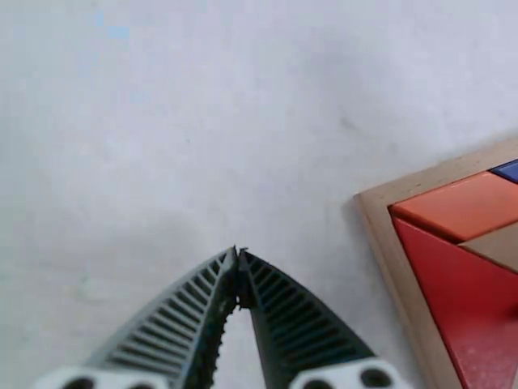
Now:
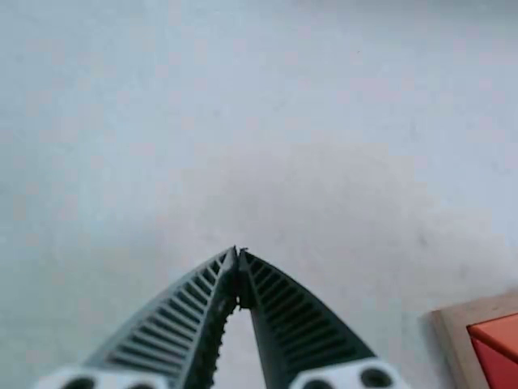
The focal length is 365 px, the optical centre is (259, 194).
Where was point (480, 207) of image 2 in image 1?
[407, 80]
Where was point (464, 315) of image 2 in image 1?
[385, 195]
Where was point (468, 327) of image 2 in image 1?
[389, 206]
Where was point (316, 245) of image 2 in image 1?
[230, 146]
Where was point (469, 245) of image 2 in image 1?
[394, 123]
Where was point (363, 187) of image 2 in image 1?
[279, 74]
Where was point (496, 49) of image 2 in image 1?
out of view
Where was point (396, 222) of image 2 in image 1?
[316, 109]
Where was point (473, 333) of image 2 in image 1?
[393, 212]
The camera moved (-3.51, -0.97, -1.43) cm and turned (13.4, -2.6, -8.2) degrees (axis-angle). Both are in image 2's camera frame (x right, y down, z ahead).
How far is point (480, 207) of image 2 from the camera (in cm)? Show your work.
In image 1: (407, 80)
Lens distortion: small
Corrected for the turn = (407, 80) rotated by (-13.4, 2.6, 8.2) degrees = (429, 190)
Disparity in x = 429 - 480 = -51 px
Pixels from centre = 429 - 259 = 170 px
Depth = (focal length × move right - pixels from centre × move ahead) / disparity = (365 × (-3.51) - 170 × (-1.43)) / (-51) = (-1281.15 - (-243.1)) / (-51) = -1038.05 / (-51) = 20.4 cm
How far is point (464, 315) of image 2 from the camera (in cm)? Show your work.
In image 1: (385, 195)
Lens distortion: small
Corrected for the turn = (385, 195) rotated by (-13.4, 2.6, 8.2) degrees = (401, 303)
Disparity in x = 401 - 464 = -63 px
Pixels from centre = 401 - 259 = 142 px
Depth = (focal length × move right - pixels from centre × move ahead) / disparity = (365 × (-3.51) - 142 × (-1.43)) / (-63) = (-1281.15 - (-203.06)) / (-63) = -1078.09 / (-63) = 17.1 cm
